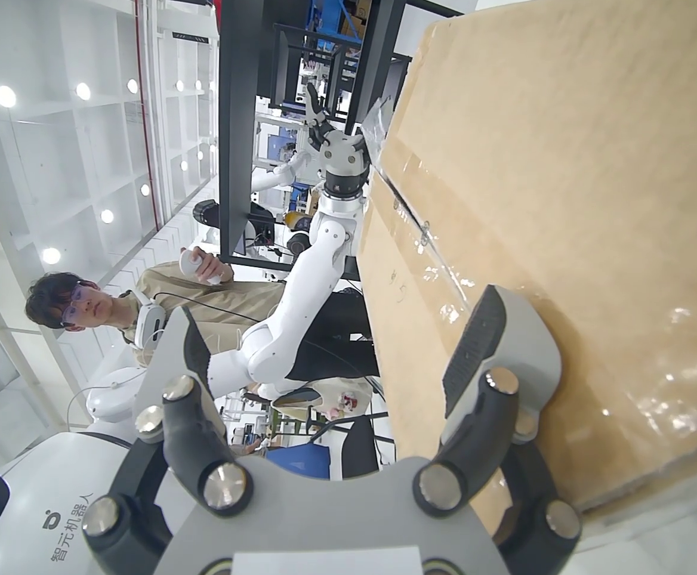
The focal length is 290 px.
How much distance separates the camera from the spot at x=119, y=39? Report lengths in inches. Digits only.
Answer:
146.9
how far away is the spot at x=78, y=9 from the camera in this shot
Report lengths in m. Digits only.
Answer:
2.978
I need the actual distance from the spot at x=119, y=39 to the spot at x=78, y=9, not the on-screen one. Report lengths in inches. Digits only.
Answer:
30.5
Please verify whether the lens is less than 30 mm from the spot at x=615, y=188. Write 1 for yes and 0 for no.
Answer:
0
